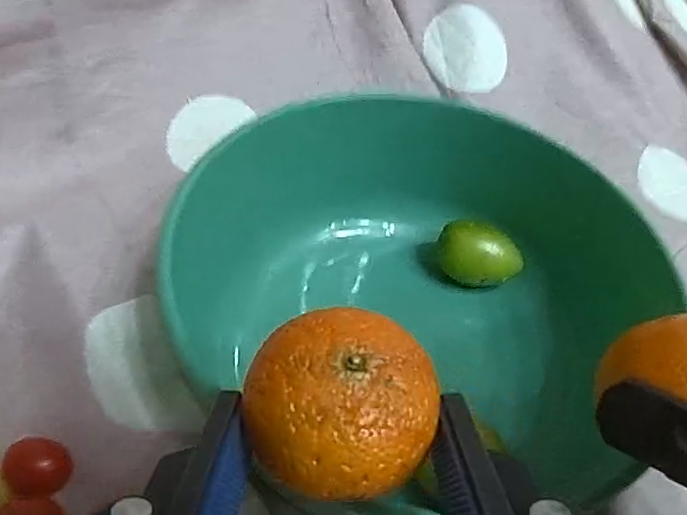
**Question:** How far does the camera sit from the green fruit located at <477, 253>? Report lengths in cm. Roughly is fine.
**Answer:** The camera sees the green fruit located at <477, 253> at a depth of 27 centimeters.

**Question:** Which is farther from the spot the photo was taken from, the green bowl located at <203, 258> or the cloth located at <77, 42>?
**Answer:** Seen from the camera, of the green bowl located at <203, 258> and the cloth located at <77, 42> the further one is the cloth.

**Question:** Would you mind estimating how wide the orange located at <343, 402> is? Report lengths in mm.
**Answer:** From the image, the width of the orange located at <343, 402> is estimated at 39 millimeters.

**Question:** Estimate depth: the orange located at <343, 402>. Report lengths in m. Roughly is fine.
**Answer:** The distance from the camera to the orange located at <343, 402> is 0.10 meters.

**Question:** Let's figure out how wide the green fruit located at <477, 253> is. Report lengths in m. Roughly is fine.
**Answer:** The real-world width of the green fruit located at <477, 253> is close to 0.04 meters.

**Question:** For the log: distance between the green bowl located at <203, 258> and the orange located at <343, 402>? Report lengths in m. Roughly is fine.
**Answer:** The actual distance between the green bowl located at <203, 258> and the orange located at <343, 402> is close to 0.12 meters.

